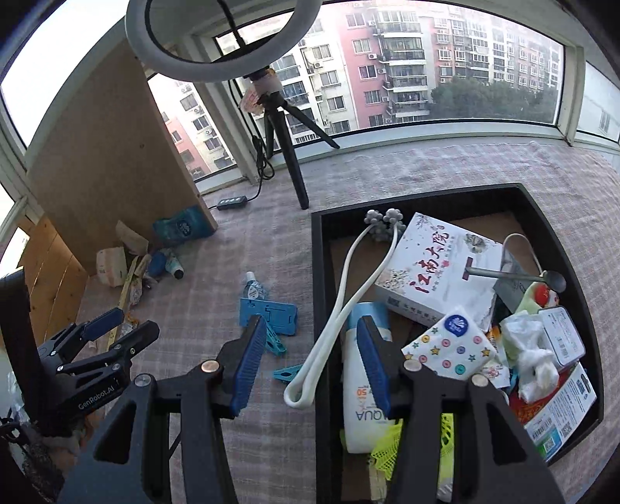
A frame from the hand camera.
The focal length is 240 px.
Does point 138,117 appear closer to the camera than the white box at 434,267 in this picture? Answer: no
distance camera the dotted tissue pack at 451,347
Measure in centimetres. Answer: Maybe 14.6 centimetres.
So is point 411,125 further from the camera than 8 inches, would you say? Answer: yes
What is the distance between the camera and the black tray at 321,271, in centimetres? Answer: Approximately 24.8 centimetres.
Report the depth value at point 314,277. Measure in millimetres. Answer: Depth: 247 millimetres.
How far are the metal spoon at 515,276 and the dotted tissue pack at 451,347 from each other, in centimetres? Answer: Around 12.0 centimetres, point to point.
